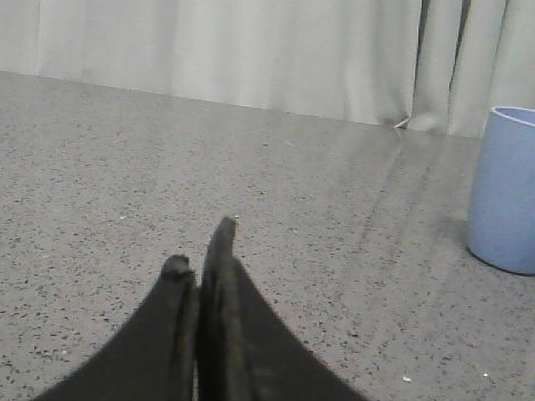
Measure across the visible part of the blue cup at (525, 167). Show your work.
True size ≈ 12.0 cm
Opposite edges: (515, 272), (531, 110)
Apparent size = √((531 - 515)² + (272 - 110)²) = 163 px
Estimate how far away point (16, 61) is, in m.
0.770
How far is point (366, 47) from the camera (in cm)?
76.2
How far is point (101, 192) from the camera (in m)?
0.427
